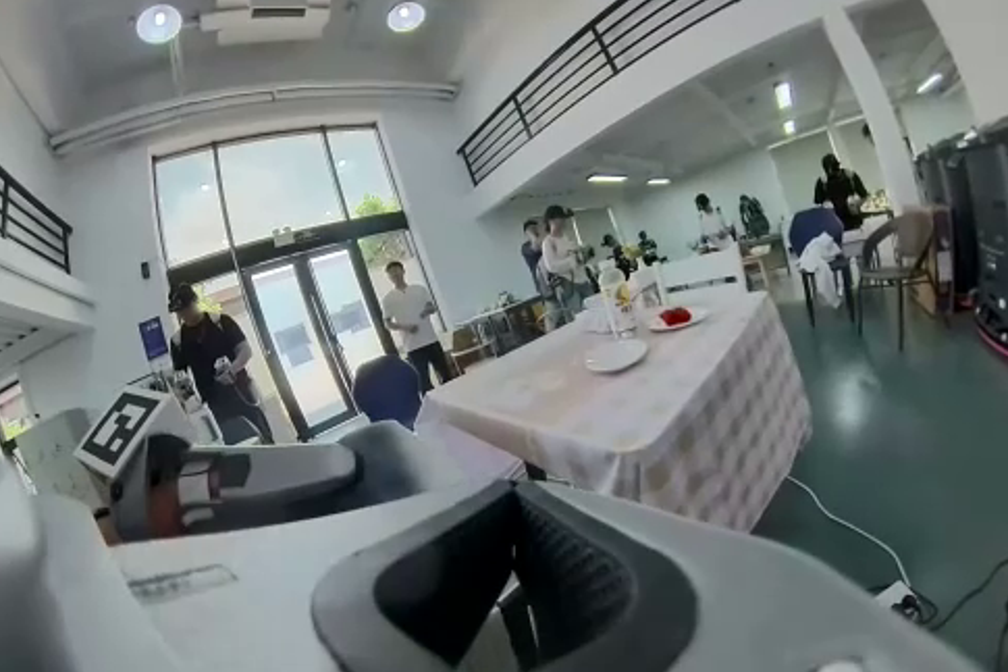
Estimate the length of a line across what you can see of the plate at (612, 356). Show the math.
Physical size ~ 12.6 cm
Edges: (584, 363), (647, 348)
Size in pixels = sqrt((647 - 584)**2 + (363 - 348)**2) = 65 px
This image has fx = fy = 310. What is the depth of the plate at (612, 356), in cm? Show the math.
Depth = focal length * physical size / size in pixels = 310 * 12.6 / 65 = 60.1 cm
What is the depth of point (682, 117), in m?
3.21
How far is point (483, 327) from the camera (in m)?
3.81
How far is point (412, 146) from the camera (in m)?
4.52
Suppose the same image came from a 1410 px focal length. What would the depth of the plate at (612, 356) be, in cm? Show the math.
Depth = focal length * physical size / size in pixels = 1410 * 12.6 / 65 = 273.3 cm
